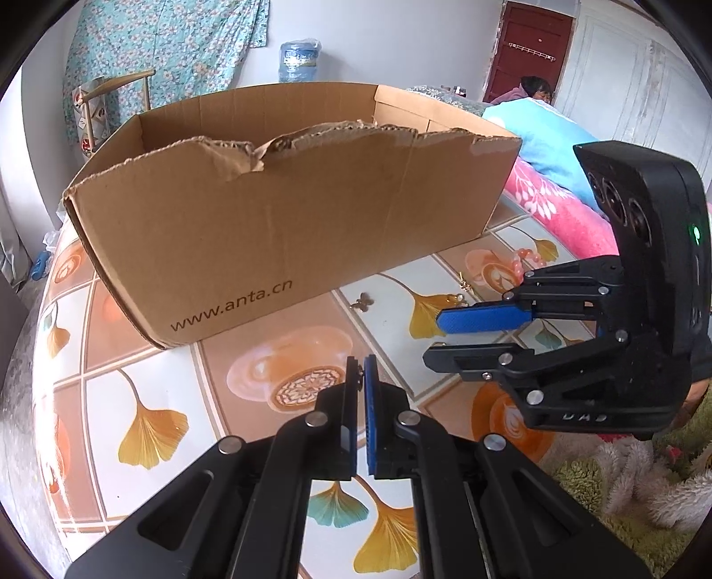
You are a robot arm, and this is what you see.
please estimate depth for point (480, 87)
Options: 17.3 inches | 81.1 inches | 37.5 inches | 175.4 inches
81.1 inches

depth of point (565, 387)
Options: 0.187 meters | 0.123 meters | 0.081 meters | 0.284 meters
0.081 meters

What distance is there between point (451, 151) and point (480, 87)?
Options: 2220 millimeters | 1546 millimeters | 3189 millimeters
3189 millimeters

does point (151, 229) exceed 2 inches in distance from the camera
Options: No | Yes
Yes

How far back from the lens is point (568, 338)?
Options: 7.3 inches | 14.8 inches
7.3 inches

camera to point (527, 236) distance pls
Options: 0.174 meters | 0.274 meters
0.274 meters

